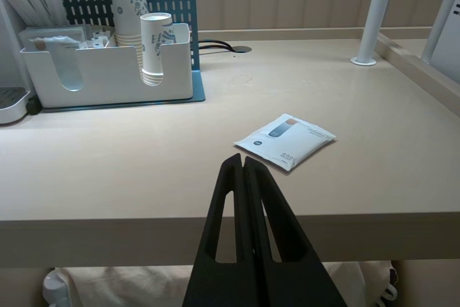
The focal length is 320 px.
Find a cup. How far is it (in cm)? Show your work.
Position in the image: (157, 35)
Edge pixels: (142, 44), (176, 42)
Apparent span = √((176 − 142)² + (44 − 42)²) = 34 px
True span ≈ 5.6 cm
Depth = focal length × true span / apparent span = 320 × 5.6 / 34 = 52.7 cm
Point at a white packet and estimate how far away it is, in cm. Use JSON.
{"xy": [285, 141], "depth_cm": 47.4}
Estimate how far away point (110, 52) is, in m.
0.529
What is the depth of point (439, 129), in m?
0.504
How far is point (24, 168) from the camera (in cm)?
44.9
